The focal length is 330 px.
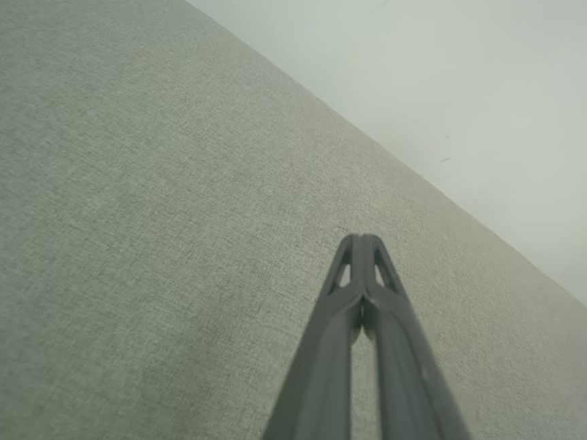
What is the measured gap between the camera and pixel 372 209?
294 mm

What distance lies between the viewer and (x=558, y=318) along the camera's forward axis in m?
0.380

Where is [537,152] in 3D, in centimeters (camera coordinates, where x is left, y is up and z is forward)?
(-47.5, 13.5, 56.9)

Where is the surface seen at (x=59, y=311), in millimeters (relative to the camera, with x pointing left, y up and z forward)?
(94, -38, 145)

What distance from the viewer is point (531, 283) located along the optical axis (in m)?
0.407

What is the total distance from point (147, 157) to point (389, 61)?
19.26 inches

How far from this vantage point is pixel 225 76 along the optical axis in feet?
1.049

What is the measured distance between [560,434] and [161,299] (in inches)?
13.31

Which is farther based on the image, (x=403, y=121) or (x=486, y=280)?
(x=403, y=121)

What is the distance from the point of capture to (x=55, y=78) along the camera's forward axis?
220 millimetres

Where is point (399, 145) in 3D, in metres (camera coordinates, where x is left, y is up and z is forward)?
(-0.212, 0.150, 0.634)

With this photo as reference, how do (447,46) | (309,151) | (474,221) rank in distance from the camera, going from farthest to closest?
(447,46)
(474,221)
(309,151)

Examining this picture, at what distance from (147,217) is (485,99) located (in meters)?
0.595

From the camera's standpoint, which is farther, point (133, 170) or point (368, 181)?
point (368, 181)

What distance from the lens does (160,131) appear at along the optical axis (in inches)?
9.06

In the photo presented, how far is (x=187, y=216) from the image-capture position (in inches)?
7.78

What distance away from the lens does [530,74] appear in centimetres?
50.6

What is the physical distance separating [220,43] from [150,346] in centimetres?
33.0

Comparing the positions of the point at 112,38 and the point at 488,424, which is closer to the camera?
the point at 488,424

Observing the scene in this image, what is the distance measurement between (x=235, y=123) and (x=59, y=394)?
0.685ft

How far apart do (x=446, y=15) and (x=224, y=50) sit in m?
0.374

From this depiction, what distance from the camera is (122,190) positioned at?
0.624 feet

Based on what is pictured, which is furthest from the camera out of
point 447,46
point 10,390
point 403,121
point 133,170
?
point 403,121
